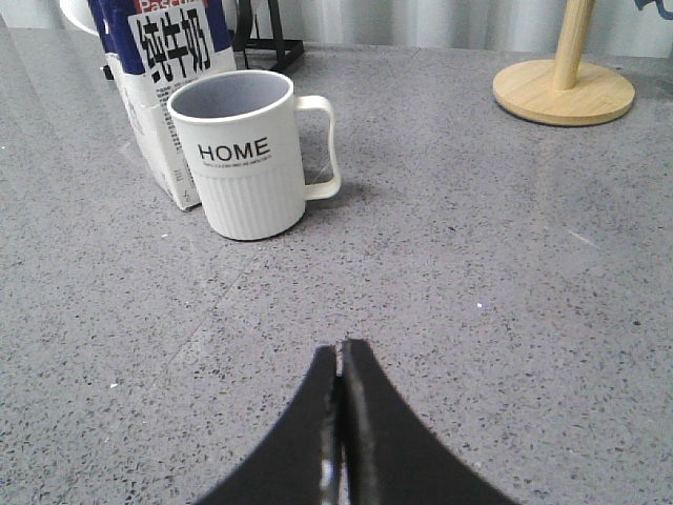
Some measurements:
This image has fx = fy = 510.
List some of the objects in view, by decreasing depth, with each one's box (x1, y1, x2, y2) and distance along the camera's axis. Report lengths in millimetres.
1. black metal rack: [232, 0, 304, 73]; 651 mm
2. wooden stand: [493, 0, 635, 126]; 475 mm
3. blue and white carton: [88, 0, 236, 210]; 332 mm
4. white mug: [167, 70, 341, 240]; 299 mm

